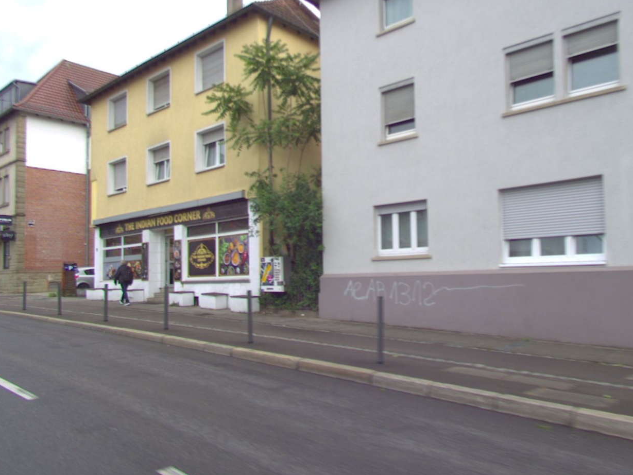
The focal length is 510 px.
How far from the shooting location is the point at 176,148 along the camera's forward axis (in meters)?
20.0

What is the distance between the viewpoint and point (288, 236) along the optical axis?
1586 centimetres

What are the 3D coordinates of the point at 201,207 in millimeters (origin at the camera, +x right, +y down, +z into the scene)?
(-4002, -1016, 18702)

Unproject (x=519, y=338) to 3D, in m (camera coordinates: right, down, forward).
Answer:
(4.15, 2.01, 10.08)

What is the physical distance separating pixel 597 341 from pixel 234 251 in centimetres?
1177

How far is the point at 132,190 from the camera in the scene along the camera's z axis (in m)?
22.3

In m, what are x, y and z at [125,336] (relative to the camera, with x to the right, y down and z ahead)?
(-4.04, 2.06, 11.51)

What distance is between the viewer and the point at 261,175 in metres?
16.5

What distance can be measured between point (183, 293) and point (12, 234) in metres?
18.9

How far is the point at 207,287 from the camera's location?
724 inches

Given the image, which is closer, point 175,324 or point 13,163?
point 175,324

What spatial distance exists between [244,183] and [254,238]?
1.76m

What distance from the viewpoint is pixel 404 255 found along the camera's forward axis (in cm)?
1267

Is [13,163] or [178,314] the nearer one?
[178,314]

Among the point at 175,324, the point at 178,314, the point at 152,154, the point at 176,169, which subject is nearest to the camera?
the point at 175,324

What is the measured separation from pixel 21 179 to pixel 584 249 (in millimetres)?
32867

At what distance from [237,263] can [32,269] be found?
21261 millimetres

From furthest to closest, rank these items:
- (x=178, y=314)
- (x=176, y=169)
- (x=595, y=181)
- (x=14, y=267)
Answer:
(x=14, y=267), (x=176, y=169), (x=178, y=314), (x=595, y=181)

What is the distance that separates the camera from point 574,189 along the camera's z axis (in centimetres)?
974

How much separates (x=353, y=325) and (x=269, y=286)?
11.6 feet

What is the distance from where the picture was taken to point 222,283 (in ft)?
58.0

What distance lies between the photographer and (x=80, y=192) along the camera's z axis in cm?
3537

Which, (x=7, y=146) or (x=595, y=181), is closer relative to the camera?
(x=595, y=181)
